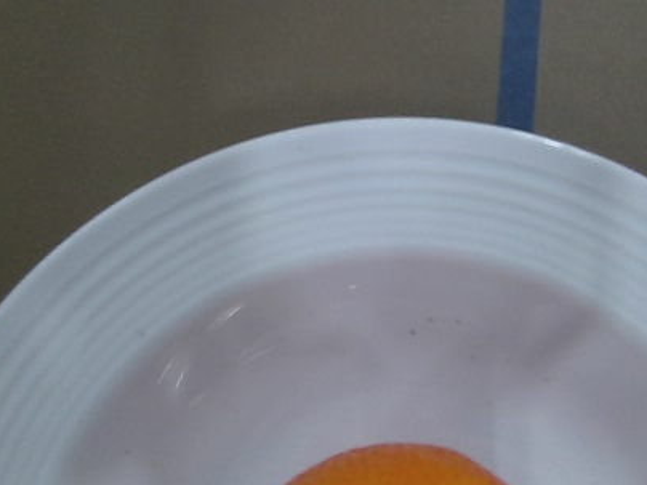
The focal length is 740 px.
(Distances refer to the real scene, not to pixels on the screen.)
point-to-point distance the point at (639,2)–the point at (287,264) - 117 mm
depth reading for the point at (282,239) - 166 mm
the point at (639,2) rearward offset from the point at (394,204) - 29 mm
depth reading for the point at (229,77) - 197 mm
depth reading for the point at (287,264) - 168 mm
